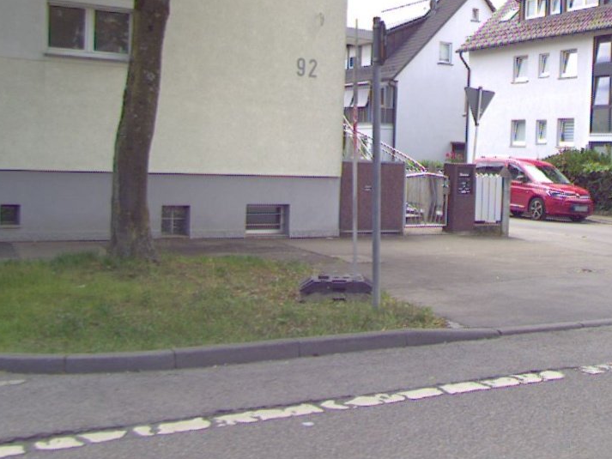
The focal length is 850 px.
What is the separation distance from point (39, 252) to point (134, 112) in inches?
80.5

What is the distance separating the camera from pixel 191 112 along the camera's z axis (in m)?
13.7

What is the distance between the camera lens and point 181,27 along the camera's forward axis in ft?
44.4

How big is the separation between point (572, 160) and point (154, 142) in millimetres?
17353

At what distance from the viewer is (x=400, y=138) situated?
155ft

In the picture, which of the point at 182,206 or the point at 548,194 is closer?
the point at 182,206

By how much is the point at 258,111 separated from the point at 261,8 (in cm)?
164

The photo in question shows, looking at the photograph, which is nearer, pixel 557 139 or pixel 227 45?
pixel 227 45

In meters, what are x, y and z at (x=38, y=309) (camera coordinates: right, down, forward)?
(-2.34, 0.67, 7.93)

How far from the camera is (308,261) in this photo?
11065 mm

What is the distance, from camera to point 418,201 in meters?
19.3

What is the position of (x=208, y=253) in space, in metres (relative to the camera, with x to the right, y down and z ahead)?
(-1.17, 0.27, 10.74)

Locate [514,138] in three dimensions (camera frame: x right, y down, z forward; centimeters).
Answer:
(932, -388, 3667)

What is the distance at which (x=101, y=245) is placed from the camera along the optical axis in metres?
12.1

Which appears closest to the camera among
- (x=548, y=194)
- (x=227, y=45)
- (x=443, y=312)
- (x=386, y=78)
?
(x=443, y=312)

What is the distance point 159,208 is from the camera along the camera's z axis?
14.0m

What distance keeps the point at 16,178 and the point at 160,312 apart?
5.89 metres

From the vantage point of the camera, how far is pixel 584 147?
27.0 m

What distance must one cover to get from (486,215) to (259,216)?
178 inches

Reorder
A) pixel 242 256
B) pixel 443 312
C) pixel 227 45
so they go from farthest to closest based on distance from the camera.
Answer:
1. pixel 227 45
2. pixel 242 256
3. pixel 443 312

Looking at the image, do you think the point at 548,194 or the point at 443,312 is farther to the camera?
the point at 548,194

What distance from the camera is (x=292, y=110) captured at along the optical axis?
14.4m

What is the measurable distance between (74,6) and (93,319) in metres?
6.94
